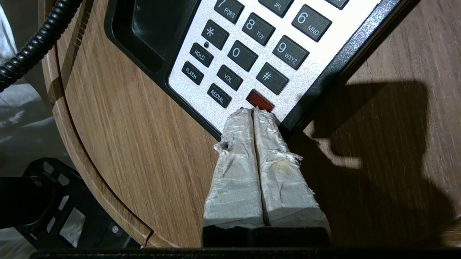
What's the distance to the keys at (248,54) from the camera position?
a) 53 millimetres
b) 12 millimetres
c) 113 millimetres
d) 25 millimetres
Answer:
c
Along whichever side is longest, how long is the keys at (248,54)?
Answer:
14 millimetres.
